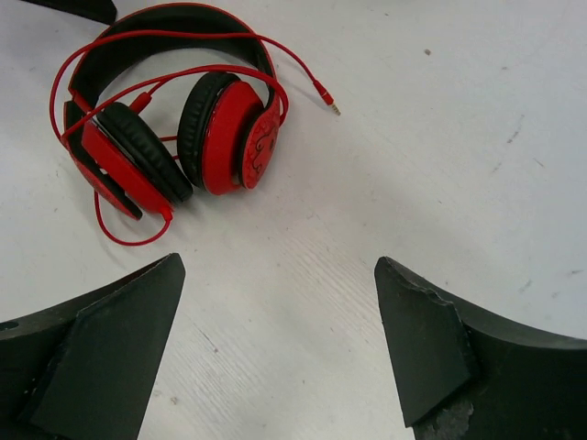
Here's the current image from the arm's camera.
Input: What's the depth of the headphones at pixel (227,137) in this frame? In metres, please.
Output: about 0.242 m
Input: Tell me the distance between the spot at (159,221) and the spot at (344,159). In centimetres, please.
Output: about 16.9 cm
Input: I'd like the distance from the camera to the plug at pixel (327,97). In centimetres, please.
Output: about 32.0 cm
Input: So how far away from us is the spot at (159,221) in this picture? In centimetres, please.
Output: about 30.6 cm
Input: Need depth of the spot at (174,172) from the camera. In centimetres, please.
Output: about 24.9 cm
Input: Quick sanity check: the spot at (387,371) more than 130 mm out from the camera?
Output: yes
